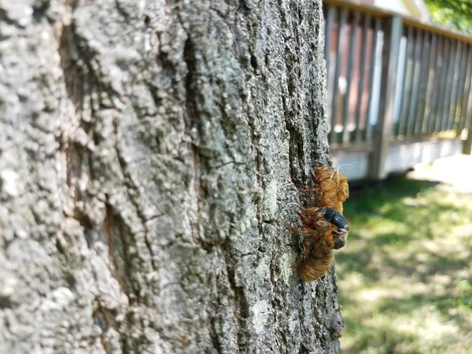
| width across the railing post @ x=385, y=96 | 0.09 m |
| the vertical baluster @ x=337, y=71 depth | 4.29 m |
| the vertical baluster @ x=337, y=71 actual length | 0.87 m |
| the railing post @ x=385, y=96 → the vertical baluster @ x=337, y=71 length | 0.57 m |
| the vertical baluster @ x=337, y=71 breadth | 0.03 m |
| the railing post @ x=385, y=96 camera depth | 4.68 m |
